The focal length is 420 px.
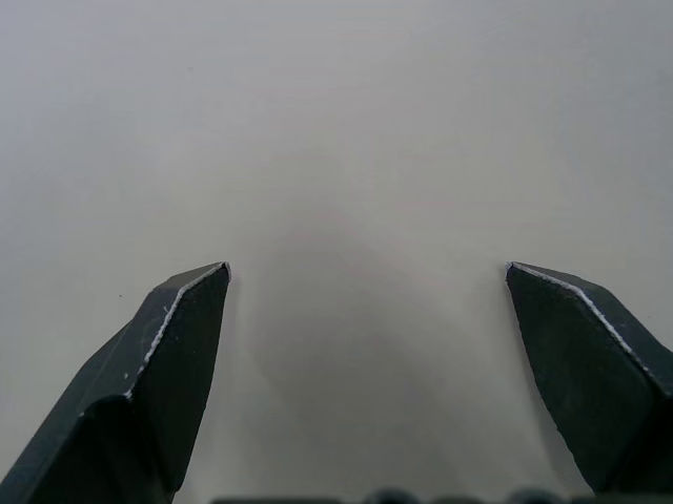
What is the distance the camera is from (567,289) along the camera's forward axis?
2.97 inches

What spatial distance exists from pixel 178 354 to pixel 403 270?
6.2 cm

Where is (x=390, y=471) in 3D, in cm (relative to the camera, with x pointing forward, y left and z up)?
(8.5, -1.2, -4.8)

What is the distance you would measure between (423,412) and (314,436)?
0.025 metres

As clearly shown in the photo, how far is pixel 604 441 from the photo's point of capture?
0.213 feet

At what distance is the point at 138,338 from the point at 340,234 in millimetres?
67

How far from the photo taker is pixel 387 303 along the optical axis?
10.7 centimetres

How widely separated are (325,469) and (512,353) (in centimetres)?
5.0

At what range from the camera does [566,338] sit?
0.075m

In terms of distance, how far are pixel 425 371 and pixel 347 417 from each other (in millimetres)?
21

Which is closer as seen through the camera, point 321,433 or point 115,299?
point 321,433

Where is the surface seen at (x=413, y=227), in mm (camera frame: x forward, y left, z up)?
(118, -23, 4)

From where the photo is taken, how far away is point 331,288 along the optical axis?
111mm

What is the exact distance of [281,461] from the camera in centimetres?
8.7

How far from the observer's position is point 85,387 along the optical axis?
58mm

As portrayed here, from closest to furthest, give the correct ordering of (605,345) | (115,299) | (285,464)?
(605,345) → (285,464) → (115,299)

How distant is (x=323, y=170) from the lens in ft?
0.441

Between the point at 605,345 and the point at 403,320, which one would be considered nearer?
the point at 605,345

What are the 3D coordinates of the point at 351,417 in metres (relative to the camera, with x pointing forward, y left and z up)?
(0.092, -0.004, -0.039)

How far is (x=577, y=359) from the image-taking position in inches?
2.81

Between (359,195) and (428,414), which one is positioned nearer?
(428,414)

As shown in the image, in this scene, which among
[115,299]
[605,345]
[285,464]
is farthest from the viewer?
[115,299]

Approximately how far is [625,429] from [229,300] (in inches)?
3.52
